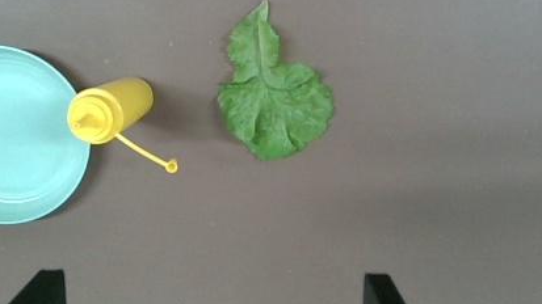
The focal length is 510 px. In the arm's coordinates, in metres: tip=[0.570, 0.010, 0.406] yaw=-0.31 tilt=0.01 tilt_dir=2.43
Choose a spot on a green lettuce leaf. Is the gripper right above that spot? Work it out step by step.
Green lettuce leaf: at (277, 105)
Going straight down, the gripper lands at: (241, 114)
Error right in the picture ≈ 0.039 m
Error up in the picture ≈ 0.008 m
Picture right, in the arm's axes = (cos(yaw), sin(yaw)) = (cos(-0.31), sin(-0.31)) = (0.952, -0.305)
Picture up, in the arm's axes = (-sin(yaw), cos(yaw)) = (0.305, 0.952)
Move = error right × picture right + error up × picture up = 0.039 × (0.952, -0.305) + 0.008 × (0.305, 0.952) = (0.040, -0.004) m
Target = tip + move = (0.570, 0.010) + (0.040, -0.004) = (0.610, 0.006) m
Distance to move = √(0.040² + (-0.004)²) = 0.040 m
Lined up (within 0.02 m)? 0.040 ≥ 0.02, so no
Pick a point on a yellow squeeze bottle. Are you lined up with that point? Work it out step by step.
Yellow squeeze bottle: at (108, 108)
Going straight down, the gripper lands at: (241, 114)
Error right in the picture ≈ -0.106 m
Error up in the picture ≈ 0.026 m
Picture right, in the arm's axes = (cos(yaw), sin(yaw)) = (cos(-0.31), sin(-0.31)) = (0.952, -0.305)
Picture up, in the arm's axes = (-sin(yaw), cos(yaw)) = (0.305, 0.952)
Move = error right × picture right + error up × picture up = -0.106 × (0.952, -0.305) + 0.026 × (0.305, 0.952) = (-0.093, 0.057) m
Target = tip + move = (0.570, 0.010) + (-0.093, 0.057) = (0.477, 0.067) m
Distance to move = √((-0.093)² + 0.057²) = 0.109 m
Lined up (within 0.02 m)? 0.109 ≥ 0.02, so no
